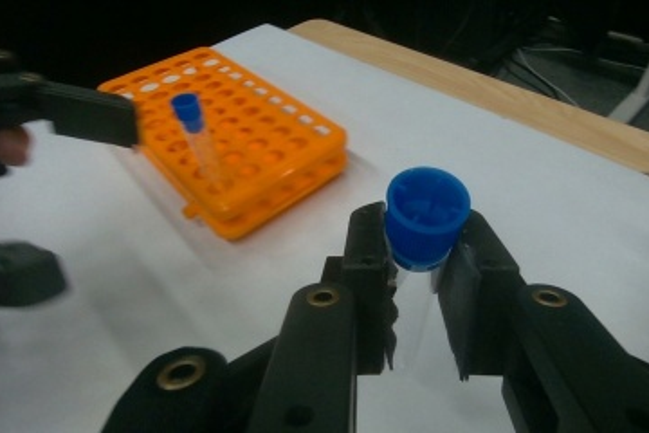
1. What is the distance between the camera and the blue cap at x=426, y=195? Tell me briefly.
Close to 8.5cm.
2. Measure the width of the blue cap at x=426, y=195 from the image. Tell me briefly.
Roughly 1.6cm.
